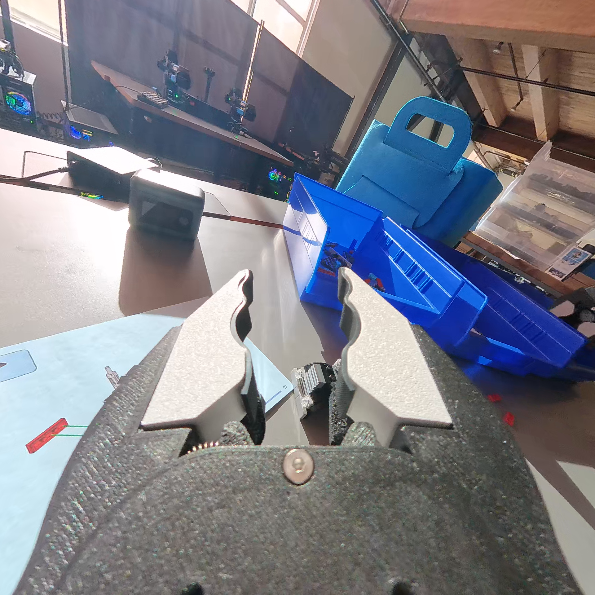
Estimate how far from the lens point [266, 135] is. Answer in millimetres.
approximately 3734mm
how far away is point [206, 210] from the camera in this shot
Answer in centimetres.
approximately 42.4cm
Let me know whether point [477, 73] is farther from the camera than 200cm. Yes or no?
yes
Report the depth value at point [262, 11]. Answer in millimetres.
approximately 2988mm
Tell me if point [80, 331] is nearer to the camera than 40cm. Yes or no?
yes
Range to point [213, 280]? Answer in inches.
approximately 11.1in
